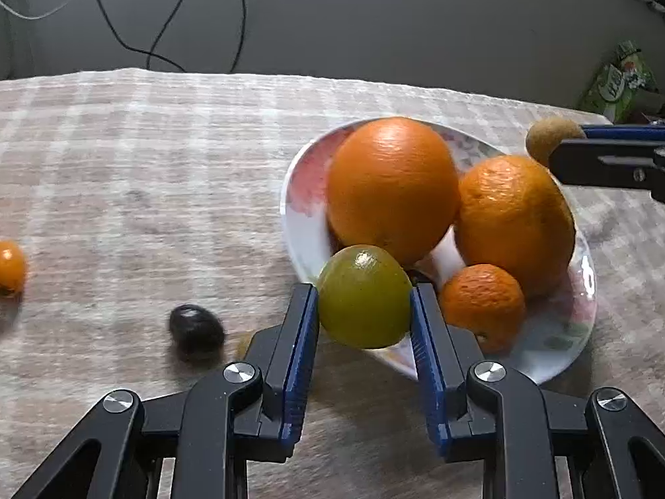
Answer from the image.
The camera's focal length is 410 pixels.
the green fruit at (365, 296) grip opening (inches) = 1
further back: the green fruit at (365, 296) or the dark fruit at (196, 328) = dark fruit
